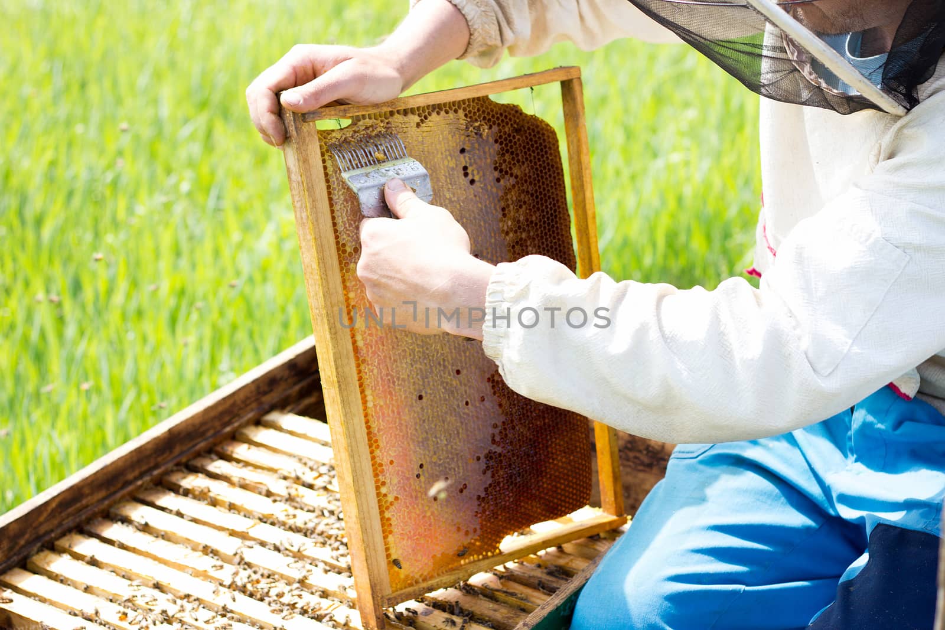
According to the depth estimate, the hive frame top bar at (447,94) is 1.3 m from the camera.
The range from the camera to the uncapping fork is 1.2 m.
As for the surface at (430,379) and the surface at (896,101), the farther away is the surface at (430,379).
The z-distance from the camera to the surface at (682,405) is 1.1 m.
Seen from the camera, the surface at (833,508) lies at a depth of 1.2 m.
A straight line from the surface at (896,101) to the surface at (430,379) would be 0.5 m long.
